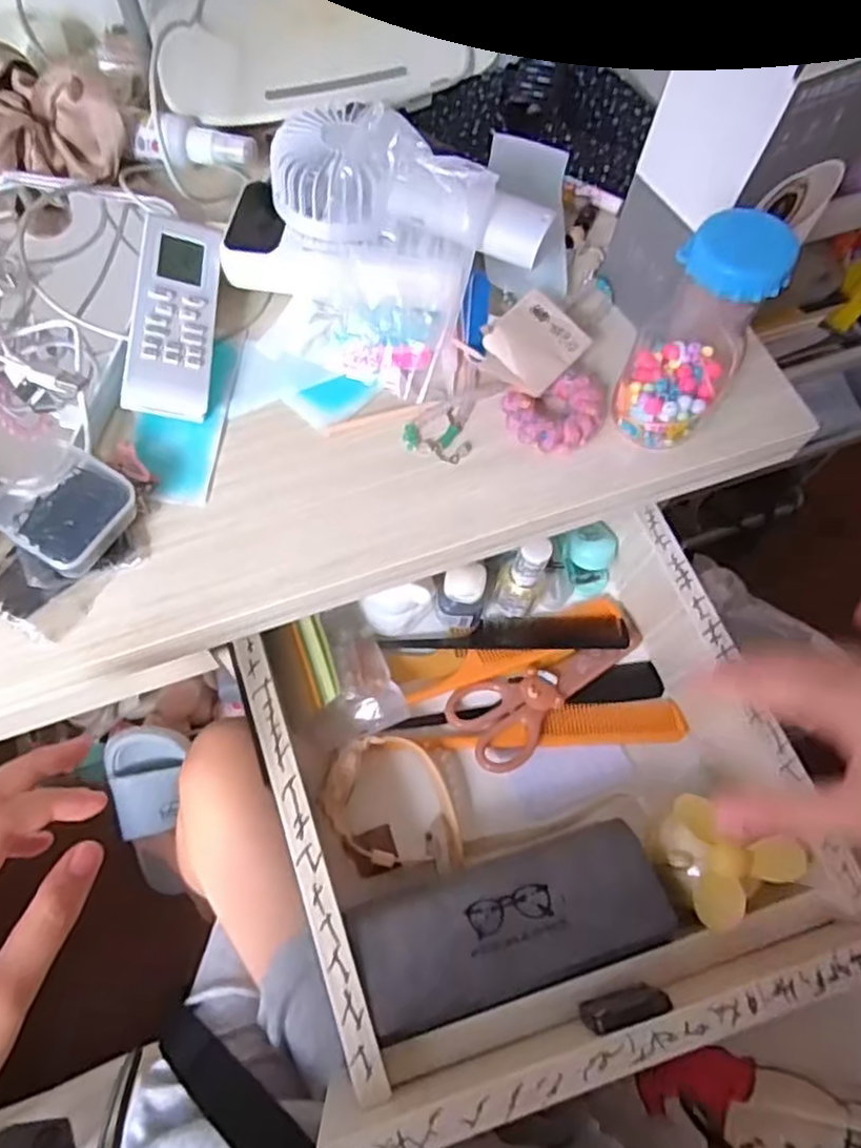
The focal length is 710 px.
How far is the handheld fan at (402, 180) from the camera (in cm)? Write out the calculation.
Opposite edges: (270, 175), (552, 212)
True size across the line of sight ≈ 15.2 cm
Size in pixels = √((552 − 270)² + (212 − 175)²) = 284 px
Depth = focal length × true size ÷ size in pixels = 710 × 15.2 ÷ 284 = 38.0 cm
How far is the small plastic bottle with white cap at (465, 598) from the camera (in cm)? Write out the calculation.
Opposite edges: (465, 564), (457, 634)
True size across the line of sight ≈ 4.4 cm
Size in pixels = √((465 − 457)² + (634 − 564)²) = 70 px
Depth = focal length × true size ÷ size in pixels = 710 × 4.4 ÷ 70 = 44.6 cm
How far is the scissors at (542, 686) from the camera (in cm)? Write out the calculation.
Opposite edges: (455, 735), (633, 623)
True size across the line of sight ≈ 13.3 cm
Size in pixels = √((633 − 455)² + (735 − 623)²) = 210 px
Depth = focal length × true size ÷ size in pixels = 710 × 13.3 ÷ 210 = 45.0 cm
